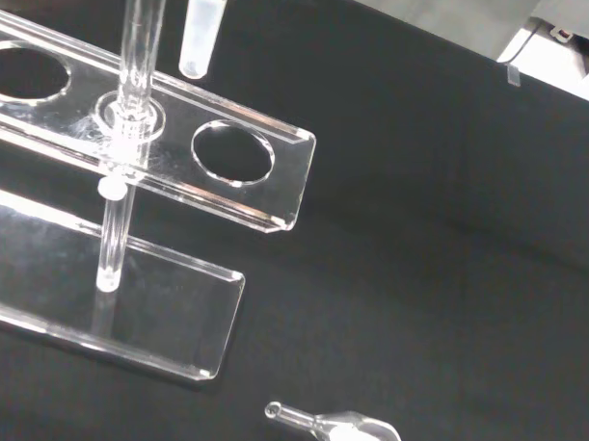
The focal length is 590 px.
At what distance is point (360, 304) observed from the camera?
0.522 metres

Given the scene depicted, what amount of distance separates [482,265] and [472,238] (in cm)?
3.3

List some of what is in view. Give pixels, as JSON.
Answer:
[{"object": "spout", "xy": [201, 38]}]

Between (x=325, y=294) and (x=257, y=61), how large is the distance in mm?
301

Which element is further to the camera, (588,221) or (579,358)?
(588,221)

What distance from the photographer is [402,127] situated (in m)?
0.690

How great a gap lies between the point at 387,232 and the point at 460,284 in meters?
0.087

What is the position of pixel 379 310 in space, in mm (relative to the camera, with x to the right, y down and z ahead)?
(76, 81, 525)

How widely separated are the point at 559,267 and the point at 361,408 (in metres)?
0.305

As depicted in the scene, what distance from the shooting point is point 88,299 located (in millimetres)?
443

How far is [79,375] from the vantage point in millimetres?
410

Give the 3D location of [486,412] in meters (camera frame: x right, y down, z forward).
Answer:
(0.162, 0.163, 0.499)

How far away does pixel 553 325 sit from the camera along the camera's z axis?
583mm

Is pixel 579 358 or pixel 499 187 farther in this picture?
pixel 499 187

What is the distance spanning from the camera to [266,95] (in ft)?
2.116

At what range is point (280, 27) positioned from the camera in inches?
28.54

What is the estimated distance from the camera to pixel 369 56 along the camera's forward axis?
2.468 ft

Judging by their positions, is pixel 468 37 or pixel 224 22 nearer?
pixel 224 22
